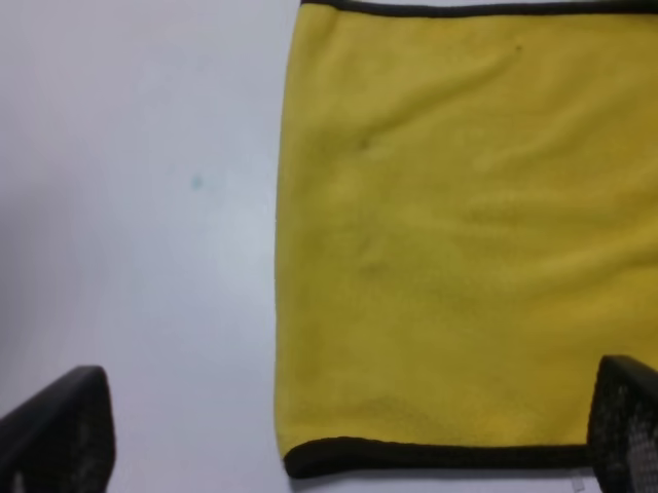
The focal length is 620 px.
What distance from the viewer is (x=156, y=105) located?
38.1 centimetres

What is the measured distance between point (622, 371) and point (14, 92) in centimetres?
39.0

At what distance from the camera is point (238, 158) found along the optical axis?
1.193ft

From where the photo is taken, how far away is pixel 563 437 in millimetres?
277

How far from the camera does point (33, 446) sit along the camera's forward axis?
0.083 meters

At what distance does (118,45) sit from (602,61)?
0.950ft

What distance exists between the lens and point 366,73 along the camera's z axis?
0.357 metres

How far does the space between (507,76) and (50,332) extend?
0.279 meters

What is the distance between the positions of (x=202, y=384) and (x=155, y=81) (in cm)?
19.2

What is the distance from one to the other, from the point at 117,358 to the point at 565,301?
0.222 meters

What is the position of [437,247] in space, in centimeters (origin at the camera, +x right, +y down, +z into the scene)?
(5.3, 0.0, 31.5)

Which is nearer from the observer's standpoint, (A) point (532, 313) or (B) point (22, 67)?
(A) point (532, 313)

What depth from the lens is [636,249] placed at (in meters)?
0.308

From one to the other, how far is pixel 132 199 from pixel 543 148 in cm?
22.7

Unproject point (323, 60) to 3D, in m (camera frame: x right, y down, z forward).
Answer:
(-0.005, -0.108, 0.364)

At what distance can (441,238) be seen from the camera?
0.316 meters

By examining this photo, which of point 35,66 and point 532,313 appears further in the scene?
point 35,66

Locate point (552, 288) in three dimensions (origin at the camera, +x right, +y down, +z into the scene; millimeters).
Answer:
(106, 20, 303)

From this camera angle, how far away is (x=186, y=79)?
15.26 inches

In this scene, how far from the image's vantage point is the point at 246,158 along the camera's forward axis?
363mm
